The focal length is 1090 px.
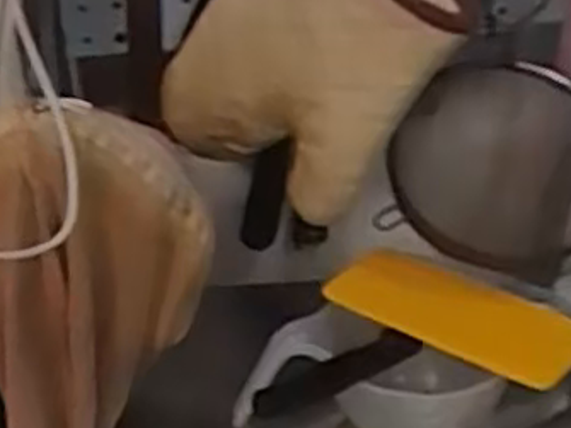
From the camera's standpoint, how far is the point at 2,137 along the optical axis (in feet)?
2.156

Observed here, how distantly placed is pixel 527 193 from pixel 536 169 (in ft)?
0.116

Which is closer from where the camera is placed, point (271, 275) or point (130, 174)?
point (130, 174)

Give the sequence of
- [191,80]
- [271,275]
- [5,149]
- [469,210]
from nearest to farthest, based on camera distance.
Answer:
[5,149]
[191,80]
[469,210]
[271,275]

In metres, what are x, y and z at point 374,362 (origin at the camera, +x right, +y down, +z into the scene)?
(0.053, 0.090, 0.682)

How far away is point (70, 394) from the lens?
689mm

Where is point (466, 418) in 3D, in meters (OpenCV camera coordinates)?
(0.110, 0.126, 0.698)

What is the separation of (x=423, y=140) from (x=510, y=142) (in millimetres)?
63

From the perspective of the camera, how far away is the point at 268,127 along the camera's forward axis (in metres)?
0.690

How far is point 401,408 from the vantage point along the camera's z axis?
694 millimetres

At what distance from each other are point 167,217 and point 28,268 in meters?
0.092

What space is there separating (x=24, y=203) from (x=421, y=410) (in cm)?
27.6

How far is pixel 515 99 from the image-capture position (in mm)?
700

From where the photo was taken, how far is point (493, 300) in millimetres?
753

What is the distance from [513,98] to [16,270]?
0.325 m

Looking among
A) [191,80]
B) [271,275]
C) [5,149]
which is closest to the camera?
[5,149]

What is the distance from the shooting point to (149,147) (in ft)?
2.199

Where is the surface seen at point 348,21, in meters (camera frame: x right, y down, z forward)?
(0.034, -0.107, 0.616)

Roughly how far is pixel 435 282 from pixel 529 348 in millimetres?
104

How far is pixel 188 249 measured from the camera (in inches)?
27.04

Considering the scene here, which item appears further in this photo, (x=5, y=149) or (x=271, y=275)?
(x=271, y=275)

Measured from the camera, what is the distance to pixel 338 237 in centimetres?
90.2
